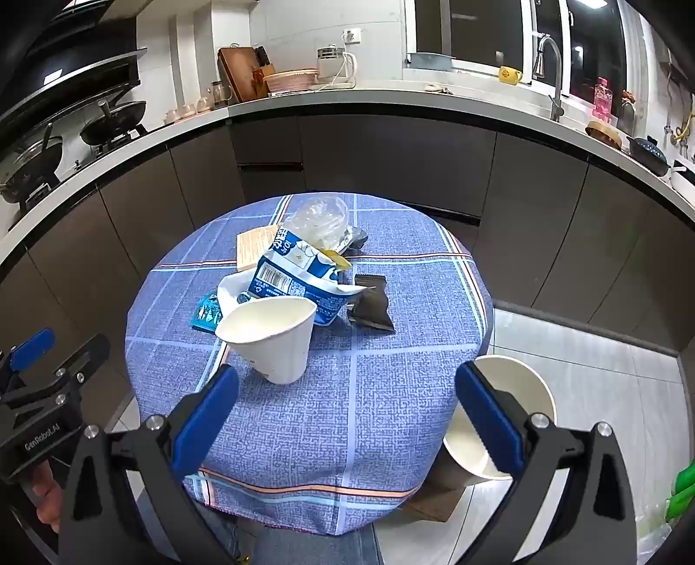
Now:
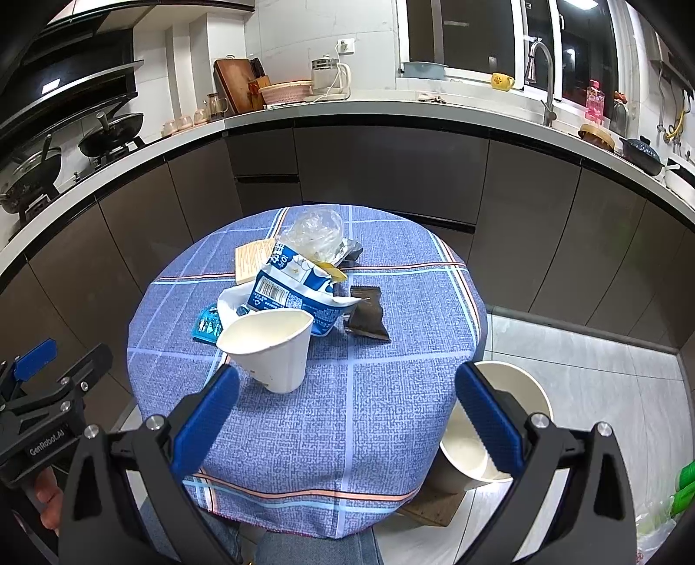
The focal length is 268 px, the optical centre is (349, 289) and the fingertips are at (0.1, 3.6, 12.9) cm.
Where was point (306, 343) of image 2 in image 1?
[308, 333]
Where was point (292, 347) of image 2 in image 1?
[294, 336]
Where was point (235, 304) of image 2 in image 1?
[236, 292]
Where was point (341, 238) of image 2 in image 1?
[346, 225]
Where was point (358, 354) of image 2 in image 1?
[361, 345]
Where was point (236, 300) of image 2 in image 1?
[237, 288]
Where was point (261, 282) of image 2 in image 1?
[262, 268]
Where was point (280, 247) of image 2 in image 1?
[283, 233]
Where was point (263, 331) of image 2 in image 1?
[263, 320]
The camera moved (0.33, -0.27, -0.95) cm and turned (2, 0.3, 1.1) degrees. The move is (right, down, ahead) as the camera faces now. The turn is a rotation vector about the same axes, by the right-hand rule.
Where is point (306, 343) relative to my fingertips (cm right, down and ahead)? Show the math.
In image 1: (308, 333)
Lens distortion: small
With the camera's turn undone = (308, 333) rotated by (-2, -0.3, -1.1) degrees = (307, 344)
Shift in x = 307 - 306 = 1 px, too small to triangulate
Depth by eye ≈ 24.0 cm
Right of the camera ≈ -3.9 cm
Down from the camera ≈ 5.0 cm
Offset = (right, down, depth) - fingertips = (-3.9, 5.0, 24.0) - (0.1, 3.6, 12.9) = (-4.0, 1.4, 11.1) cm
Would closing now pinch that exact spot? no
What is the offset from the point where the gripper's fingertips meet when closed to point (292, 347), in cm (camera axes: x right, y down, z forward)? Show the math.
In image 1: (294, 336)
Lens distortion: small
With the camera's turn undone = (294, 336) rotated by (-2, -0.3, -1.1) degrees = (293, 347)
Shift in x = 293 - 292 = 1 px, too small to triangulate
Depth by eye ≈ 22.4 cm
Right of the camera ≈ -4.8 cm
Down from the camera ≈ 5.0 cm
Offset = (right, down, depth) - fingertips = (-4.8, 5.0, 22.4) - (0.1, 3.6, 12.9) = (-4.9, 1.4, 9.5) cm
Would closing now pinch that exact spot? no
